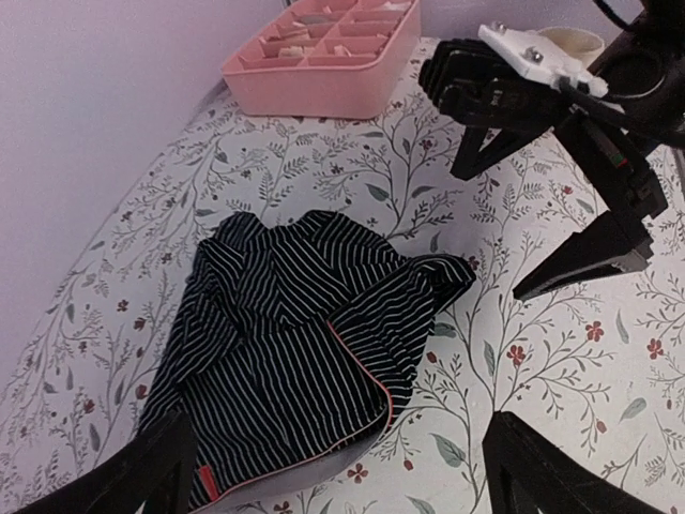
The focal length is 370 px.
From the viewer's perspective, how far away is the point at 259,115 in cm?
49.5

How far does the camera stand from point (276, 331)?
0.294 meters

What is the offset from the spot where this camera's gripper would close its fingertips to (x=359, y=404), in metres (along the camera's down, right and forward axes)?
(0.055, 0.013, 0.148)

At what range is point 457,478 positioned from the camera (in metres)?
0.209

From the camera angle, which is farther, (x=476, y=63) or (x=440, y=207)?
(x=440, y=207)

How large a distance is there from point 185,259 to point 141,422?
176mm

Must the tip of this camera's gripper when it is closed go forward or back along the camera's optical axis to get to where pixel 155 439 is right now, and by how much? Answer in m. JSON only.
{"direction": "back", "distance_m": 0.020}

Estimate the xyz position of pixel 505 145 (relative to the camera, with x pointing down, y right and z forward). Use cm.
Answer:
(-7.1, 11.1, 22.0)

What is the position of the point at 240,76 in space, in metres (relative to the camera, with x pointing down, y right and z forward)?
(-0.229, -0.130, 0.429)

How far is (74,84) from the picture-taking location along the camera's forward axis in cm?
34.0

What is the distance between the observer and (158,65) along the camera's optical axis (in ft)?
1.467

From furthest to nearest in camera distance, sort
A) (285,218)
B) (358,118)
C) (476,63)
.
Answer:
(358,118), (285,218), (476,63)

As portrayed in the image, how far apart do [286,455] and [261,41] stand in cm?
55.3

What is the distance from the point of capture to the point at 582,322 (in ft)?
0.815

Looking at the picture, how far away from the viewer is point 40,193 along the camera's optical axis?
0.340 m

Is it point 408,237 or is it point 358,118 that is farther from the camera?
point 358,118

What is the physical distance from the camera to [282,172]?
0.412 m

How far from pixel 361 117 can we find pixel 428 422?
0.353m

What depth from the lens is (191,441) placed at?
92mm

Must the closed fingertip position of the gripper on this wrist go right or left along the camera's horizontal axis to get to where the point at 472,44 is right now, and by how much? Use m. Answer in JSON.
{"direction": "right", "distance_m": 0.047}

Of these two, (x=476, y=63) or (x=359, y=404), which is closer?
(x=476, y=63)

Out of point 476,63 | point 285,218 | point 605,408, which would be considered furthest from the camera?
point 285,218

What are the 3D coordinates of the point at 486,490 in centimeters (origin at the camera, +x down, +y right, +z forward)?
(16.4, 10.1, 19.9)

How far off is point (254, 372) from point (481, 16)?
646mm

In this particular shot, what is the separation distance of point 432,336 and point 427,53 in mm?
467

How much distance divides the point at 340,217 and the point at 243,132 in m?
0.237

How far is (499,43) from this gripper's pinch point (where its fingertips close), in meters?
0.134
